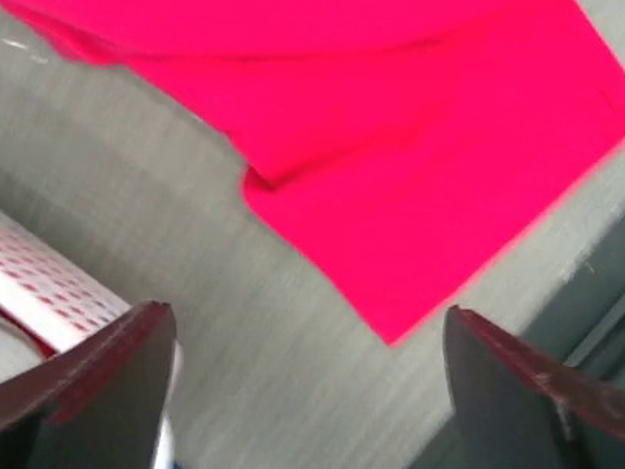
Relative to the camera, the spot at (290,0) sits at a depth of 12in.
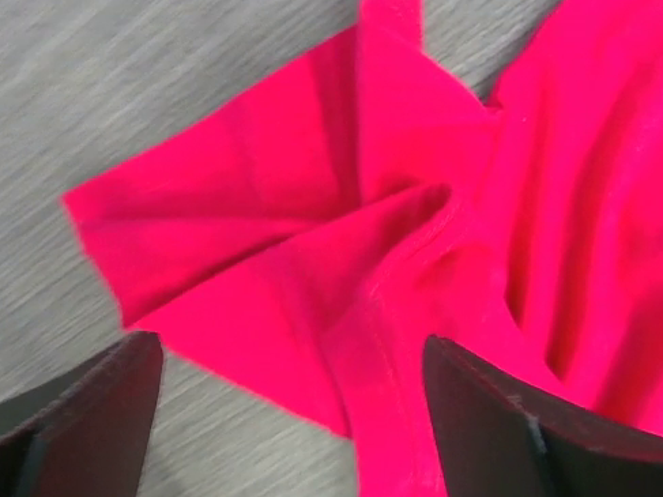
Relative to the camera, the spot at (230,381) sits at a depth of 8in.
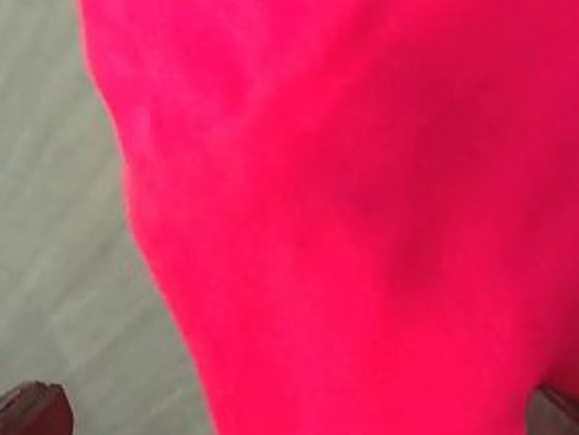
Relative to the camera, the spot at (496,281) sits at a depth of 6in.
